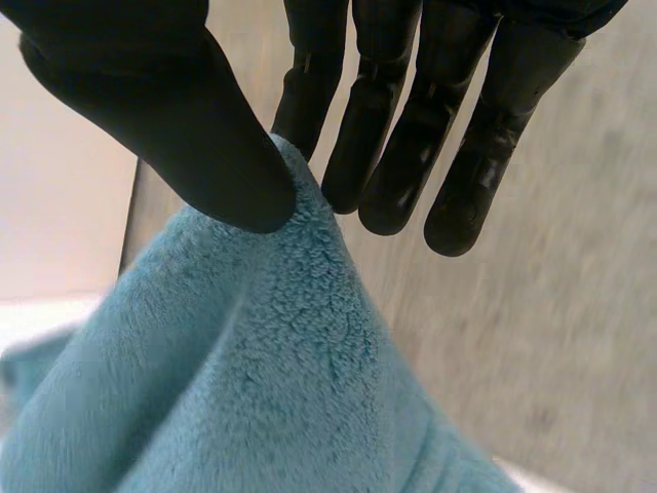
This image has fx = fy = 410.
Am I right that the surface at (453, 147) is closer to the camera than the surface at (315, 171), or not? (yes/no)
Answer: yes
What's the z-distance of the surface at (512, 160) from the camera? Tell me briefly.
Answer: Estimated at 19.4 in.
What's the camera's distance to the surface at (581, 181)? Tell me briefly.
Answer: Roughly 18.0 in.
What depth would a depth sensor at the camera report for the surface at (535, 114)? Answer in a sentence.
Answer: I'd estimate 18.9 in.
Estimate the distance between the camera and the surface at (504, 302). Tell me briefly.
Answer: 19.5 in.
